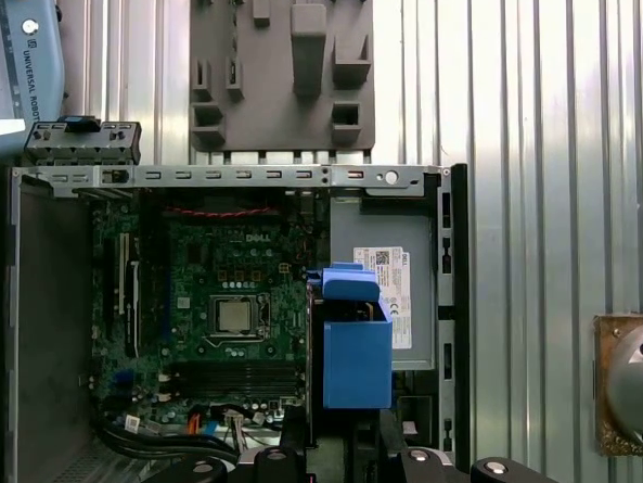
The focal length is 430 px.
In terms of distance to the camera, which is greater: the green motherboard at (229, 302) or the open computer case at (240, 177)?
the green motherboard
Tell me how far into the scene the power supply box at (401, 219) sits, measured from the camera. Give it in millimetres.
329 mm
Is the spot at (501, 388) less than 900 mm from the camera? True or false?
true
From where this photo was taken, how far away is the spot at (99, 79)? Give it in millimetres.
484 mm
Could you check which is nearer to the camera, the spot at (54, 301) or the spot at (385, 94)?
the spot at (54, 301)
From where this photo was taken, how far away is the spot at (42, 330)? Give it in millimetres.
355 mm
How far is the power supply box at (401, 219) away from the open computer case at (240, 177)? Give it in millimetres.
125 mm
